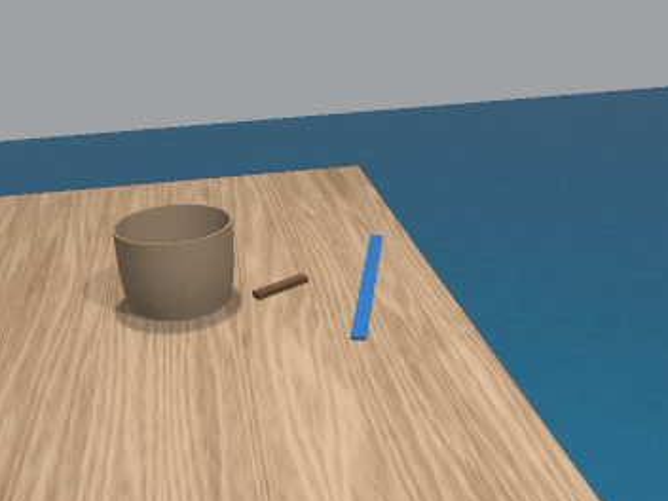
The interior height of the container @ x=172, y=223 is 7 cm.
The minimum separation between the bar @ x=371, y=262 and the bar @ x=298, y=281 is 5 cm.
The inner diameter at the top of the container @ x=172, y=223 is 11 cm.
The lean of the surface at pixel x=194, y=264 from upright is 2 deg.
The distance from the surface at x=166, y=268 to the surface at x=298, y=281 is 15 cm.
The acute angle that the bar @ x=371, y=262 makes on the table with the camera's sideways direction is 84 deg.
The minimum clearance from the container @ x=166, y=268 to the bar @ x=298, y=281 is 2 cm.
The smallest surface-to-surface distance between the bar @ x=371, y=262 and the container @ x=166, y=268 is 12 cm.
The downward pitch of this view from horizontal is 22 deg.
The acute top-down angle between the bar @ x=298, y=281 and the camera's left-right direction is 41 deg.
